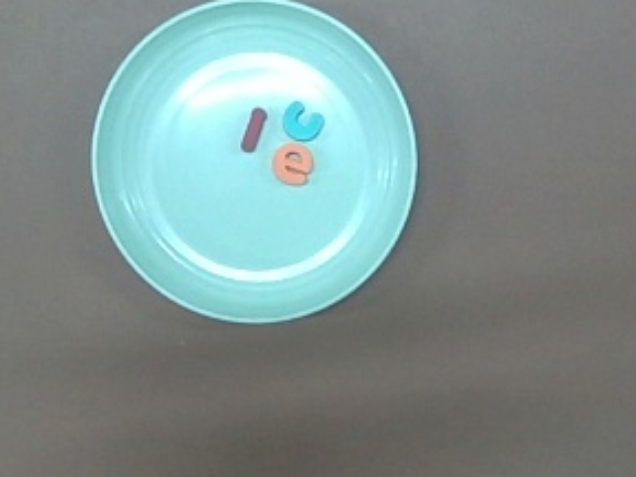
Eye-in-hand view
Looking at this photo, what's the depth of the green plate seen at [191, 199]?
541 mm
From this vantage point, how far off is the surface at [321, 76]?
533 mm
distance camera the surface at [244, 179]
540 mm
What's the depth of the surface at [356, 332] in this frame?
560 mm
please estimate depth for the surface at [140, 363]
560 mm
How far do you reckon the green plate seen at [191, 199] is from the surface at [449, 210]?
165 mm
